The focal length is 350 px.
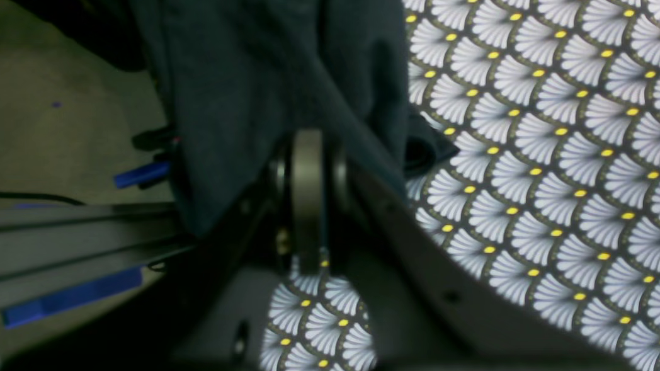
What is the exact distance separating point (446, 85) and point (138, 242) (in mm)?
293

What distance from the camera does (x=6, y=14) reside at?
103.4 cm

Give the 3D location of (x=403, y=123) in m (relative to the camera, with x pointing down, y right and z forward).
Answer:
(-0.027, 0.031, 0.149)

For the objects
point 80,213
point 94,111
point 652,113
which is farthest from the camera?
point 94,111

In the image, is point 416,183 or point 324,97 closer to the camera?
point 324,97

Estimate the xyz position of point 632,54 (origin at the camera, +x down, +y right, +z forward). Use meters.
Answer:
(-0.075, 0.174, 0.201)

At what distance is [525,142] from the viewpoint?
0.675 ft

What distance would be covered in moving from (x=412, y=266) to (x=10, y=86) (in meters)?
1.437

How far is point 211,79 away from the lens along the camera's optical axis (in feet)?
0.505

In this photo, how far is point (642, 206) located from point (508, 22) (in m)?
0.131

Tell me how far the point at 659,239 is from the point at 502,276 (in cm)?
8.8

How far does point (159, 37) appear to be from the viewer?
15.7cm

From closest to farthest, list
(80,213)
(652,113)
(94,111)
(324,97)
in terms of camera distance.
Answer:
(324,97), (652,113), (80,213), (94,111)

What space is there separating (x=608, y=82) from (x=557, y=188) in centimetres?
6.8

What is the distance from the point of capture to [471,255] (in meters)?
0.209

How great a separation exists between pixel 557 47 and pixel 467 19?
54mm

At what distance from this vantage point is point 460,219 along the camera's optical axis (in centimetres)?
21.0

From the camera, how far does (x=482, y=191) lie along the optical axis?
0.684ft

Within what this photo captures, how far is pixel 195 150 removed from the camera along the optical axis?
0.148 metres

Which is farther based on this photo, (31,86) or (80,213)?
(31,86)

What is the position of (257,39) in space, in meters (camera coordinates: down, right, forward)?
(-0.066, -0.033, 0.153)

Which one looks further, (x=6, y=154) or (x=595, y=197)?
(x=6, y=154)

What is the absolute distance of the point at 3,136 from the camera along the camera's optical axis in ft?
3.377
